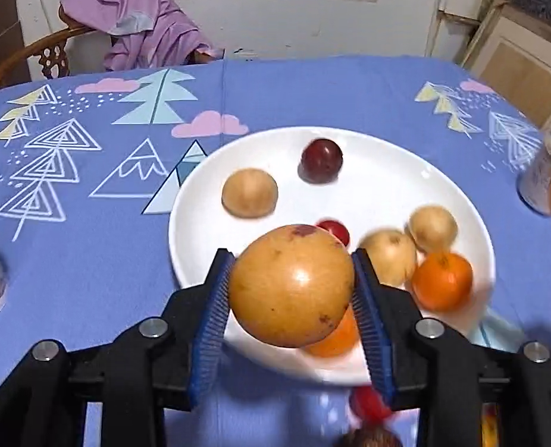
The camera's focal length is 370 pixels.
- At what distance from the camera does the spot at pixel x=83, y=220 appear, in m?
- 0.299 meters
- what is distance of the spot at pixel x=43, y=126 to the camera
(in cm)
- 38.3 centimeters
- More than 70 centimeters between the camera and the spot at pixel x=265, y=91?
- No
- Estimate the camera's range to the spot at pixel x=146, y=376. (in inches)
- 2.7 inches
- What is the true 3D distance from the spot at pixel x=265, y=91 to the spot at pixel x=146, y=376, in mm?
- 445 millimeters
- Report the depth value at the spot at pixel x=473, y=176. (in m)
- 0.385 meters
